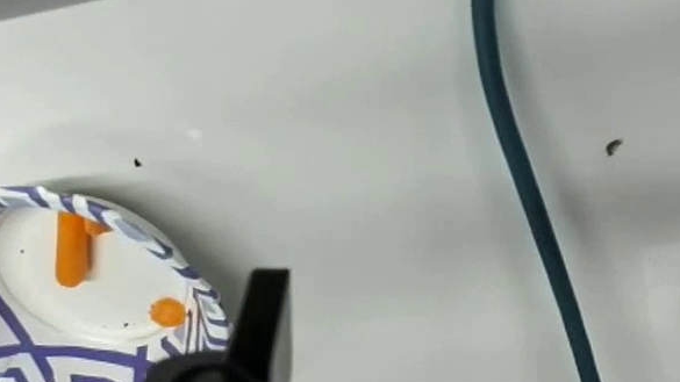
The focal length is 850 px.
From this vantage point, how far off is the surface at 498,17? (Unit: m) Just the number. 0.330
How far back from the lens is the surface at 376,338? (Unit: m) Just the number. 0.443
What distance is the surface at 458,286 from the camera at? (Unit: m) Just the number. 0.413
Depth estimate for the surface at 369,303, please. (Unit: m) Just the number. 0.428
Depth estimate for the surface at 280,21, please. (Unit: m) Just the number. 0.344
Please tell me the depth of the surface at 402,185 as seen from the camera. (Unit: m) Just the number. 0.381
